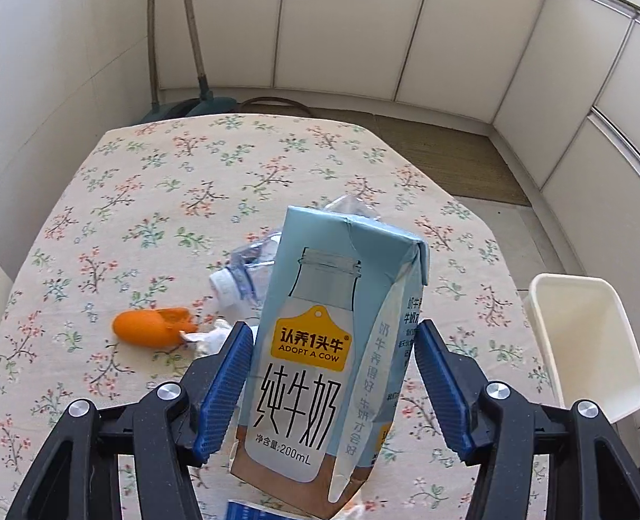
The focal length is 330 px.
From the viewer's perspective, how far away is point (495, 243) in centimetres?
39.8

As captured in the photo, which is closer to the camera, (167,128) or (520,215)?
(167,128)

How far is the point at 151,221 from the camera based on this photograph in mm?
337

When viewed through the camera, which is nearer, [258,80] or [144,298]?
[144,298]

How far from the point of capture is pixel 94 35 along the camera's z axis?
17.93 inches

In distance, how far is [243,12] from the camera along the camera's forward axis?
2.341 ft

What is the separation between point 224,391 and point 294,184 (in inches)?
13.30

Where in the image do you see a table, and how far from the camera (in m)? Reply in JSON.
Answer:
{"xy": [160, 177], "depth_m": 0.377}

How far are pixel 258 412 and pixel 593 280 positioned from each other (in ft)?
1.700

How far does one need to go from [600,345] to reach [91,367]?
27.26 inches

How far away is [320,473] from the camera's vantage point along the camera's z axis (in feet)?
0.314

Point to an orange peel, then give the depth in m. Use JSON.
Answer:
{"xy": [148, 325], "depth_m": 0.248}

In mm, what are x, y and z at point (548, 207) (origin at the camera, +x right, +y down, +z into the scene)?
(665, -148, 771)

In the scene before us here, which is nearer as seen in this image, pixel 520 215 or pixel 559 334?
pixel 559 334

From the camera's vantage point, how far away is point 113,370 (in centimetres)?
23.9

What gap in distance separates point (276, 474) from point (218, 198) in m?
0.322

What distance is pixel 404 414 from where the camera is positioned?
0.833 feet

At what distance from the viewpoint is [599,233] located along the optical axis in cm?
57.8

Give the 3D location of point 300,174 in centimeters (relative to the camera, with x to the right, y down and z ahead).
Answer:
(-2.5, -11.0, 40.9)
